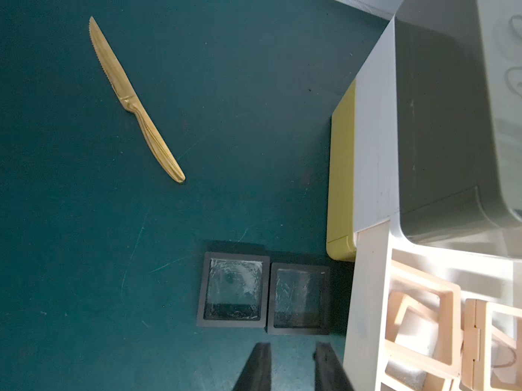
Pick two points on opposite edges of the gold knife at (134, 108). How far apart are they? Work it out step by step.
Actual span ≈ 20.6 cm
Endpoints: (89, 30), (177, 182)
Span in pixels = √((177 - 89)² + (182 - 30)²) = 176 px
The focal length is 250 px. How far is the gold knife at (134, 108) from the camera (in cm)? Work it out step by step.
Distance = focal length × actual span / span in pixels = 250 × 20.6 / 176 = 29.3 cm
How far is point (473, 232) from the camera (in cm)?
13.2
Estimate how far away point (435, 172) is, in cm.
15.2
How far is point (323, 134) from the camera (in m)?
0.341
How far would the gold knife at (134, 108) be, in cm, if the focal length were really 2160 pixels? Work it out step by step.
Distance = focal length × actual span / span in pixels = 2160 × 20.6 / 176 = 252.8 cm
